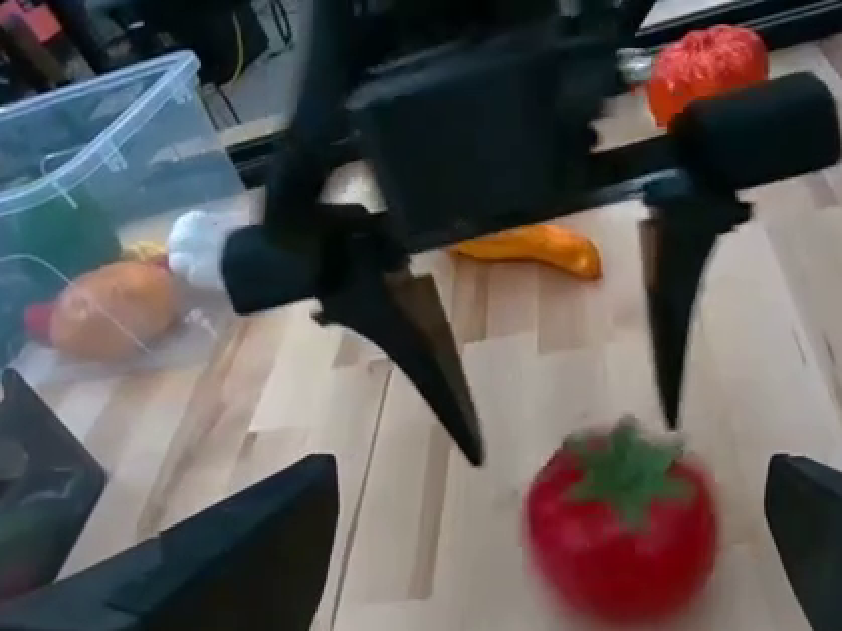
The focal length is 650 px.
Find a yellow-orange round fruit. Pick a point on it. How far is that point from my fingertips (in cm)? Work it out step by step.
Where the fingertips would meet: pixel (556, 481), depth ≈ 11.0 cm
Yellow-orange round fruit: pixel (117, 304), depth ≈ 41.3 cm
Forward = object depth - fingertip depth = 41.3 - 11.0 = 30.3 cm
Right of the fingertips ≈ -25.2 cm
Down from the fingertips ≈ -6.0 cm
Straight-line distance = sqrt(forward^2 + right^2 + down^2) = sqrt(30.3^2 + (-25.2)^2 + (-6.0)^2) = 39.9 cm
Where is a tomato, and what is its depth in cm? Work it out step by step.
Position in the image: (621, 529)
Opposite edges: (534, 480), (709, 575)
Span in the image = sqrt((709 - 534)^2 + (575 - 480)^2) = 199 px
Real span ≈ 6.5 cm
Depth = focal length * real span / span in the image = 650 * 6.5 / 199 = 21.2 cm
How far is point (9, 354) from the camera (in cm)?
46.6
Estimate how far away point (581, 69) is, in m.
0.13
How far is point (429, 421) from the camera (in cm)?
34.4
